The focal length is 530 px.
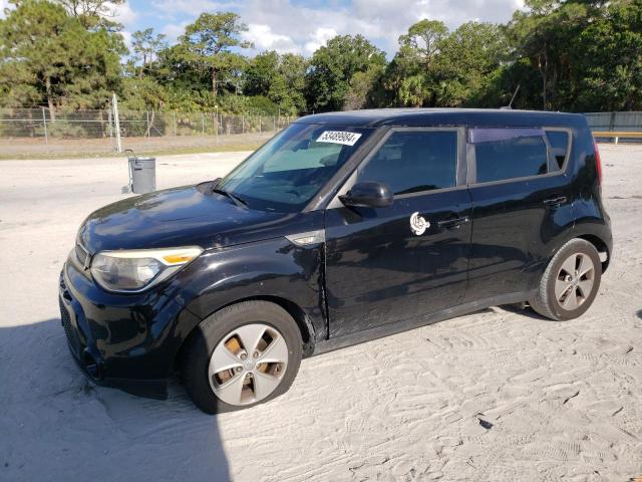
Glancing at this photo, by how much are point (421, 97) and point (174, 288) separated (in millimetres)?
61650

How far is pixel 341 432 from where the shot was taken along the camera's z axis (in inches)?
122

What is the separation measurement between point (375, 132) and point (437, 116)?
0.58 meters

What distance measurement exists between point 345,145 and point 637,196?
10.0 metres

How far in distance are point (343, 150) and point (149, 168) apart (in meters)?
8.55

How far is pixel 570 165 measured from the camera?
4.49 m

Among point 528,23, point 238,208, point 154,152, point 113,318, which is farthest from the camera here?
point 528,23

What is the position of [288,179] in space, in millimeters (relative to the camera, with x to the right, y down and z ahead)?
(-239, -453, 3861)

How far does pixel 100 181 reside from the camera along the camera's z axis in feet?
46.3

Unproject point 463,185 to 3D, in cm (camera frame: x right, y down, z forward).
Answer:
(106, -41, 391)

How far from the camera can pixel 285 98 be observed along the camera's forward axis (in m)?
69.0

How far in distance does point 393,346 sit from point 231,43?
6271 cm

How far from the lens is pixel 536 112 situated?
4562 mm

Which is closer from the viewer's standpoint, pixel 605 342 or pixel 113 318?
pixel 113 318

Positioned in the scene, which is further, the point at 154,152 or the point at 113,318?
the point at 154,152

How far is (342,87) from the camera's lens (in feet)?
244

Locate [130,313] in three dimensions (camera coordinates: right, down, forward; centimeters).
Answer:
(-105, 40, 290)

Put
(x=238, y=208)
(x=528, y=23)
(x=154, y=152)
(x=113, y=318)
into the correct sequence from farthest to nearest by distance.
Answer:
1. (x=528, y=23)
2. (x=154, y=152)
3. (x=238, y=208)
4. (x=113, y=318)

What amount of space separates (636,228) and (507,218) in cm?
531

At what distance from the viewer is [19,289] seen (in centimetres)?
530

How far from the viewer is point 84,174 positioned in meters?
16.1

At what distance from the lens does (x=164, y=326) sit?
2.91m

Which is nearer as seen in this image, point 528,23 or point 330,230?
point 330,230
